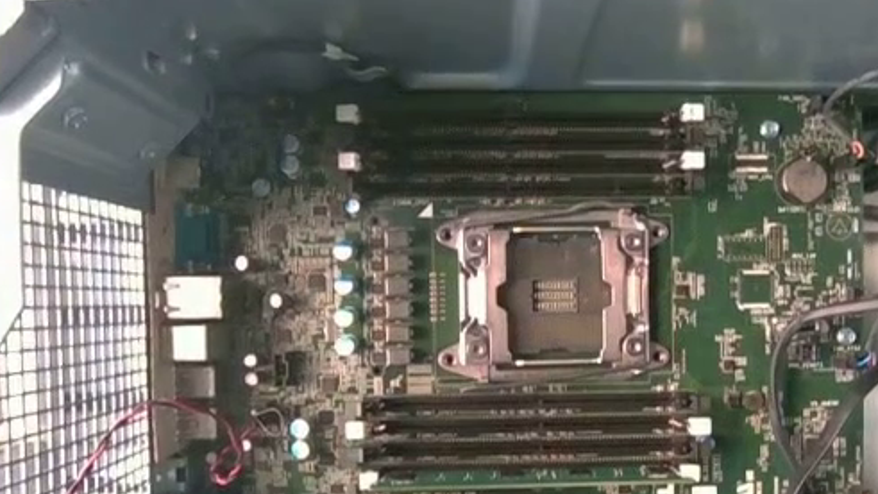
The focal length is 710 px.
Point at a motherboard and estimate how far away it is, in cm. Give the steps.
Pixel: (506, 305)
Opposite edges: (220, 397), (767, 377)
Apparent size = √((767 - 220)² + (397 - 377)²) = 547 px
Actual size ≈ 24.7 cm
Depth = focal length · actual size / apparent size = 710 · 24.7 / 547 = 32.1 cm
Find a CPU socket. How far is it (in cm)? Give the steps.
Pixel: (555, 281)
Opposite edges: (460, 297), (648, 293)
Apparent size = √((648 - 460)² + (297 - 293)²) = 188 px
Actual size ≈ 8.3 cm
Depth = focal length · actual size / apparent size = 710 · 8.3 / 188 = 31.3 cm
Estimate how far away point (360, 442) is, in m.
0.309
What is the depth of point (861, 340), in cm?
32.3
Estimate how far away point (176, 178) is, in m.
0.288
